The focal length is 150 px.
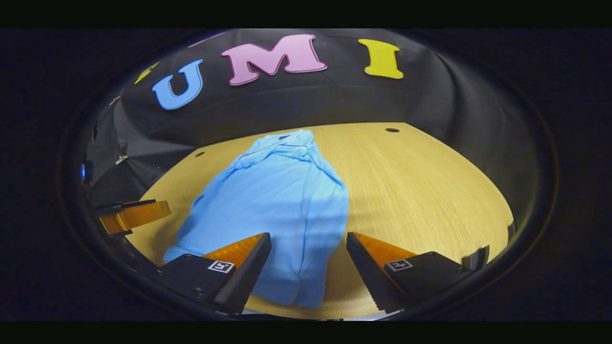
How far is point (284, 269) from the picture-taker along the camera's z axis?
146mm

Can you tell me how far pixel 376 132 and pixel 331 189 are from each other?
1.286ft

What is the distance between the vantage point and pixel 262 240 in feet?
0.423

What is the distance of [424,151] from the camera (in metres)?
0.320

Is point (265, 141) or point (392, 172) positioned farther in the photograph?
point (265, 141)

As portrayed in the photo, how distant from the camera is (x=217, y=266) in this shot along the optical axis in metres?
0.063

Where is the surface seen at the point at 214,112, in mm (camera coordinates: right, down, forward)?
(-464, -408, 520)

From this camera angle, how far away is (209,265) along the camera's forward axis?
6.1 centimetres

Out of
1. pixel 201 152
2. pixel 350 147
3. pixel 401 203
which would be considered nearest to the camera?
pixel 401 203

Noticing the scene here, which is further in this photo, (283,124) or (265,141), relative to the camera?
(283,124)

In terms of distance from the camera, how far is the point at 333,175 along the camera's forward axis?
282mm

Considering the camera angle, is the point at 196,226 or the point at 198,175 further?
the point at 198,175

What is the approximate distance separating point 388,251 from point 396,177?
0.693 ft

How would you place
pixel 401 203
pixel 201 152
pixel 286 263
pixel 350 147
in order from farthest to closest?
pixel 201 152, pixel 350 147, pixel 401 203, pixel 286 263

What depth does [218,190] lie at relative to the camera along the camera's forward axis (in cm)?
29.7

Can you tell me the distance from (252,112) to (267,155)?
0.350m

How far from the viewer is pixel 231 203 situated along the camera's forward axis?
258 millimetres

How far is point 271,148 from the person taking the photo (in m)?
0.420

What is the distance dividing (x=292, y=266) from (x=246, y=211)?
0.137 meters

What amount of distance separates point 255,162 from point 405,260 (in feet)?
1.347

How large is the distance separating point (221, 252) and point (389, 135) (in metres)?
0.581

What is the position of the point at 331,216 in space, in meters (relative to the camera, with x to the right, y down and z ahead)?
(0.037, 0.055, 0.208)

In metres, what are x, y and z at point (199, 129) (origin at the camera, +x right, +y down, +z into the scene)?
(-0.585, -0.336, 0.552)
